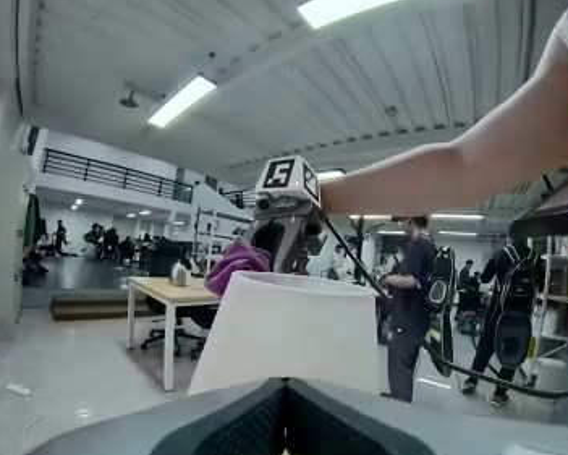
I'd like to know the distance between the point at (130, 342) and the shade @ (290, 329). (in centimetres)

262.2 cm.

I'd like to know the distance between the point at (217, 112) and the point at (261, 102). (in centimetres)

65.0 cm.

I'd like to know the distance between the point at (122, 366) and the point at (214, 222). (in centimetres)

291.0 cm.

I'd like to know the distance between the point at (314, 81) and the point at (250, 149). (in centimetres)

203.3 cm.

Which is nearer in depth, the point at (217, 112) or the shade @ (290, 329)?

The shade @ (290, 329).

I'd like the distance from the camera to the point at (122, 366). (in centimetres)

166.8 cm.

